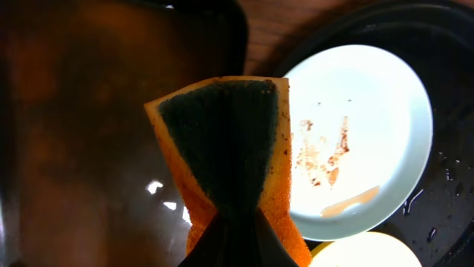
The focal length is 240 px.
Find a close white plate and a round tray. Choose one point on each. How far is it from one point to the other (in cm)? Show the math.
Close white plate: at (356, 86), depth ≈ 22.4 cm
Round tray: at (422, 30), depth ≈ 22.8 cm
Offset across the image ≈ 8.6 cm
Depth offset = 22.8 − 22.4 = 0.4 cm
Straight-line distance = √(offset across the image² + depth offset²) = √(8.6² + 0.4²) = 8.6 cm
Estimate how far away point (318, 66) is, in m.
0.209
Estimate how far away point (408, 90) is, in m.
0.224
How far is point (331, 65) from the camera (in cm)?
21.3
